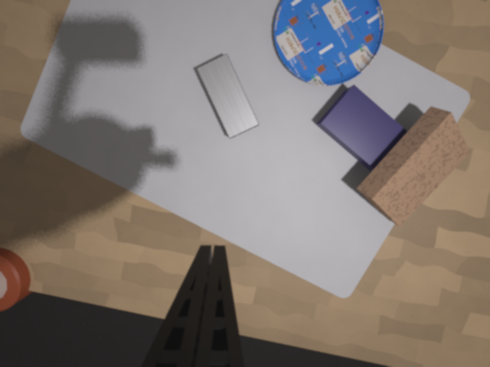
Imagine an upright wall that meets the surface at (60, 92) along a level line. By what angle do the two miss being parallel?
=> 90°
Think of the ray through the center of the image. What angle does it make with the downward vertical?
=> 8°
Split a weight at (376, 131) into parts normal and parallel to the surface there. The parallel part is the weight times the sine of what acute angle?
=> 0°
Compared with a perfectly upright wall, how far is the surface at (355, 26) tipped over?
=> 90°
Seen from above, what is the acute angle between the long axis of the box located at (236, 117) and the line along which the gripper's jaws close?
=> 64°
